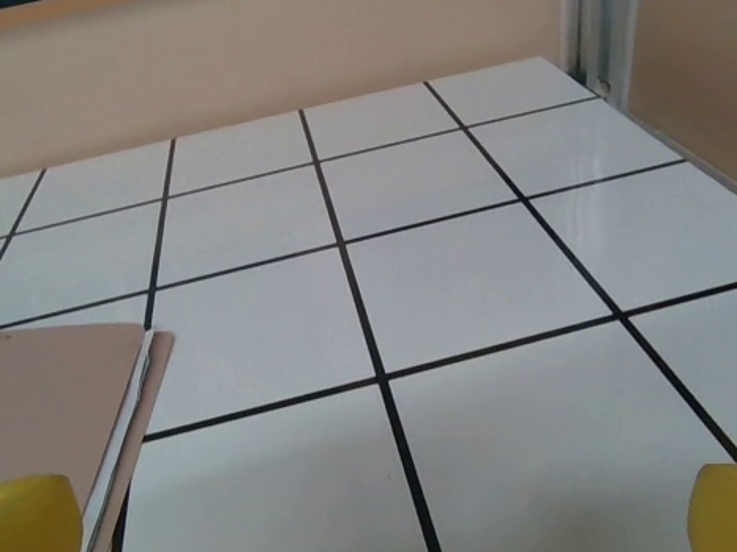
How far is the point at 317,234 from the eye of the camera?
33.7cm

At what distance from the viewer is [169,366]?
0.885 ft

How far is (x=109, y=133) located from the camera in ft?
1.54

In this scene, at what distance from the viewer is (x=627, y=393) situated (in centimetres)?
22.2

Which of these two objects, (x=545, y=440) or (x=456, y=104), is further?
(x=456, y=104)

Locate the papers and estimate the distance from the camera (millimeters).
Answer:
(123, 420), 246 millimeters

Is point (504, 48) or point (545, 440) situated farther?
point (504, 48)

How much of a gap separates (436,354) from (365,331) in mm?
34

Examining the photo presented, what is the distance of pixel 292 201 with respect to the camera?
37.0 centimetres

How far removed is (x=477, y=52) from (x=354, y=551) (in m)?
0.41

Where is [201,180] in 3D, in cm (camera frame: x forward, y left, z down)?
(41.0, 11.0, -6.3)

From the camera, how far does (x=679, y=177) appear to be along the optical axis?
32.9cm

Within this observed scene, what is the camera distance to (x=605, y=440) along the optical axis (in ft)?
0.68

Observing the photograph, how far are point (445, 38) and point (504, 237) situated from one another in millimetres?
240

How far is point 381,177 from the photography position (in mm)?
377

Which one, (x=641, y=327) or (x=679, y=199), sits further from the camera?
(x=679, y=199)

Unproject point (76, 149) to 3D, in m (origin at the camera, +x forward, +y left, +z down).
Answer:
(0.472, 0.223, -0.097)

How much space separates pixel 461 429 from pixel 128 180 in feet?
1.02
